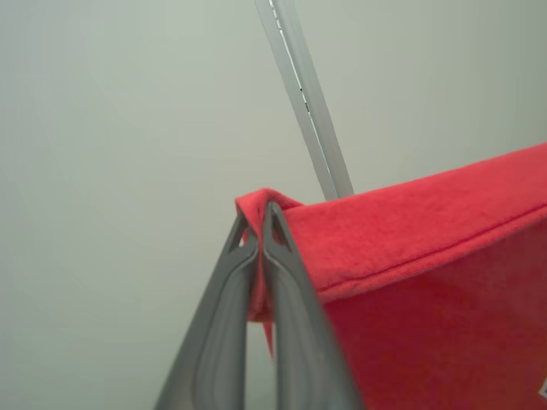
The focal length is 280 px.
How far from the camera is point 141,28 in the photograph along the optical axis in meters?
0.473

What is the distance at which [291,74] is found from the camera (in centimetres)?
58.3

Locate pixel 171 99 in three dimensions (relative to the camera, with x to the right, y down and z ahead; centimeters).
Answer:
(-19.6, -20.3, 51.1)

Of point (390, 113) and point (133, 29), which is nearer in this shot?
point (133, 29)

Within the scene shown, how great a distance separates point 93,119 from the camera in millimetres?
475

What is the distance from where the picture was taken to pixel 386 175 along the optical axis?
27.28 inches

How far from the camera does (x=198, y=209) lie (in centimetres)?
56.4

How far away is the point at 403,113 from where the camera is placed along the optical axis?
0.674 metres

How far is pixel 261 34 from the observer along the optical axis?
0.545 meters

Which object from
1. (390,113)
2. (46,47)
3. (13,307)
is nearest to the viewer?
(46,47)

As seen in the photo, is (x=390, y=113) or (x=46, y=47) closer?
(x=46, y=47)

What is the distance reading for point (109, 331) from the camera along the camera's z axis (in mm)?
553

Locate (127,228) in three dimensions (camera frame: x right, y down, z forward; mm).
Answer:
(-289, 46, 526)

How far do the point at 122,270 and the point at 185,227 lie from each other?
0.502ft

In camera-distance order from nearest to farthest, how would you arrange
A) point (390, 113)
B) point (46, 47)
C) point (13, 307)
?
point (46, 47) < point (13, 307) < point (390, 113)

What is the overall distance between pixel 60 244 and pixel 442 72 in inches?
36.56

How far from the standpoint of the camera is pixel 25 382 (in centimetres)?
51.6

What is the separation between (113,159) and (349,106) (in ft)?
1.675

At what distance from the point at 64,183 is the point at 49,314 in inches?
10.55

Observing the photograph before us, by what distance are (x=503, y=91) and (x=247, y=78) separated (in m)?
0.700

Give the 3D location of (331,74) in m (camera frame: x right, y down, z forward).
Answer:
(0.125, -0.283, 0.601)

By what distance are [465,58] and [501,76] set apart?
132 mm

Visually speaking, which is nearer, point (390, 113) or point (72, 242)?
point (72, 242)
